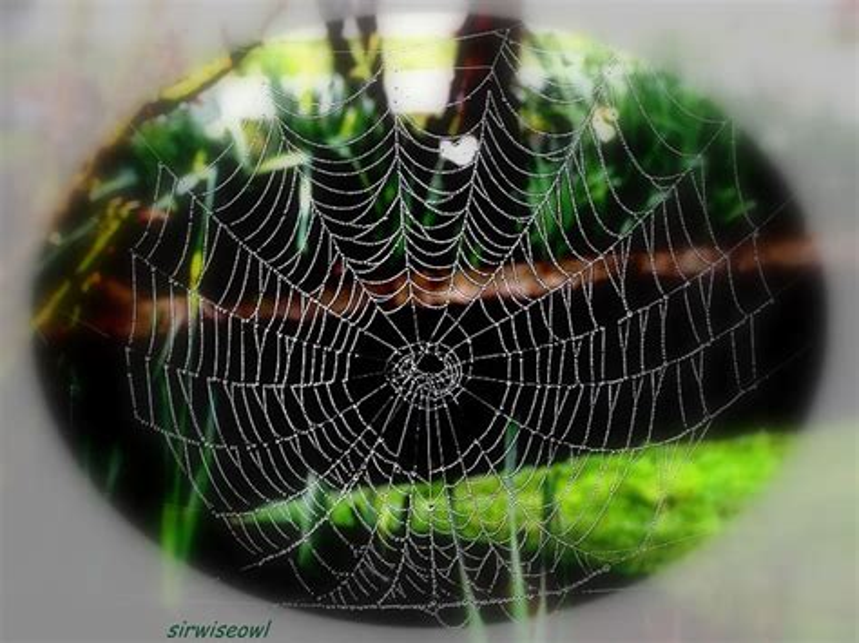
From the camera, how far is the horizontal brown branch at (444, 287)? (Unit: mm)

1169

